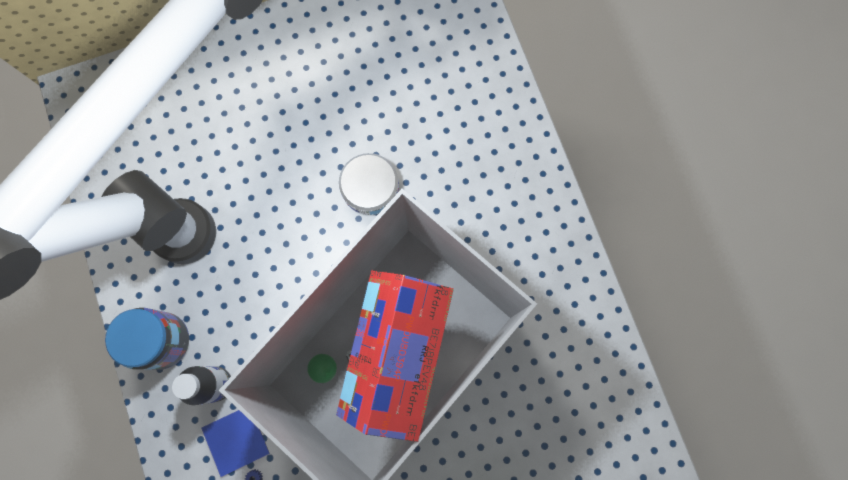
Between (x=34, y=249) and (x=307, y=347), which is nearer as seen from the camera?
(x=34, y=249)

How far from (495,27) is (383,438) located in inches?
24.82

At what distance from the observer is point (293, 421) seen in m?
0.882

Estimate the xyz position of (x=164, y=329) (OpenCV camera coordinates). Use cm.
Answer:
(-33.6, 11.6, 89.9)

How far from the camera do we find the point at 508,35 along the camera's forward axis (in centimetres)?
106.1

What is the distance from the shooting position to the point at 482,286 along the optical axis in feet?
3.040

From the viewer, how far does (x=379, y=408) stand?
2.356 ft

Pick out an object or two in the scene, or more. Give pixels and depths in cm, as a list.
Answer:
- box (394, 356): 72.5 cm
- ball (322, 368): 93.2 cm

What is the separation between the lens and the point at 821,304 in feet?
5.307

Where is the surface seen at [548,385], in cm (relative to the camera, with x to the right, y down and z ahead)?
(17.3, 20.2, 96.5)

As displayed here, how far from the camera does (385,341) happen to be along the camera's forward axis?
72.5cm

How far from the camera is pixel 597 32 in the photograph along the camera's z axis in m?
1.748

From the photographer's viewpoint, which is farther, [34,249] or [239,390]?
[239,390]

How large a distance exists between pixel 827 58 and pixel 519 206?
3.915 feet

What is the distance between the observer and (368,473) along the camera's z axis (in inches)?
37.17

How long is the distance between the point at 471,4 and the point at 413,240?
1.250 feet

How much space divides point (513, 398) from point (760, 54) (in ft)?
4.111

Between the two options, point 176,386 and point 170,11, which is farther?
point 176,386
